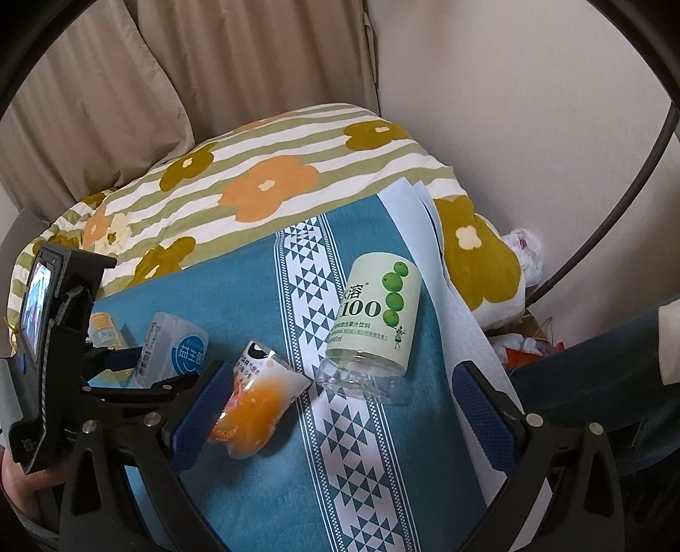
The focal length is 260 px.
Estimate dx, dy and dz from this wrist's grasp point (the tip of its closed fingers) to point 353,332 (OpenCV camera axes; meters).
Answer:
(0.007, -0.008, 0.041)

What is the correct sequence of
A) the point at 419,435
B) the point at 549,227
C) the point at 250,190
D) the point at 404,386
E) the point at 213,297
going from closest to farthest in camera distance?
the point at 419,435 → the point at 404,386 → the point at 213,297 → the point at 549,227 → the point at 250,190

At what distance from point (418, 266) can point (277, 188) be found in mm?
531

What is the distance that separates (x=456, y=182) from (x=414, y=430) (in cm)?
52.5

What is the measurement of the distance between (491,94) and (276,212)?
25.81 inches

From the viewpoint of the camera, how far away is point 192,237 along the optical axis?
60.6 centimetres

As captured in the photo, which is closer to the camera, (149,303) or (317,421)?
(317,421)

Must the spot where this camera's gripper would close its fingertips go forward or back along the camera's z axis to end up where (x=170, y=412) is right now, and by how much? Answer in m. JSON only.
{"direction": "back", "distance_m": 0.062}

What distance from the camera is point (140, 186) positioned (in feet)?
2.624

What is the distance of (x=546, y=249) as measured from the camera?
499 mm

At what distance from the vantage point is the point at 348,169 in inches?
25.39

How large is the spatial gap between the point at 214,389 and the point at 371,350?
0.099 metres

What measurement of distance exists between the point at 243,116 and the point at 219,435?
4.401 feet

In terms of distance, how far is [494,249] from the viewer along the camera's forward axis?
40.0cm

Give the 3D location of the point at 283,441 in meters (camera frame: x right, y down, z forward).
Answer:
(-0.048, 0.127, 0.188)

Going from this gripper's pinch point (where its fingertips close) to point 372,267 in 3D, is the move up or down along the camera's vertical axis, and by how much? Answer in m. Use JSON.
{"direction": "up", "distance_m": 0.053}

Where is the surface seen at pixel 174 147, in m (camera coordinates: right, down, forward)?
(-0.802, -0.684, 0.930)

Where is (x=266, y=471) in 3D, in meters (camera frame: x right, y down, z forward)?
(-0.063, 0.153, 0.174)

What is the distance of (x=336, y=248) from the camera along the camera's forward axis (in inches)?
11.23

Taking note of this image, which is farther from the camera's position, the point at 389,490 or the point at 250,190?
the point at 250,190

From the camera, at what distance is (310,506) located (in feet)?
0.508

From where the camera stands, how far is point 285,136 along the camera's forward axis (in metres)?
0.802

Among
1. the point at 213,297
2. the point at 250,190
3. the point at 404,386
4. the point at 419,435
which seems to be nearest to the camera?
the point at 419,435

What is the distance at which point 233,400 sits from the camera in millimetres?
156

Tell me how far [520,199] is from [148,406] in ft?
2.559

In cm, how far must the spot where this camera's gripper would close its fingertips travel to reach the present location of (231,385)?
5.7

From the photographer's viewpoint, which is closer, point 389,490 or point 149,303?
point 389,490
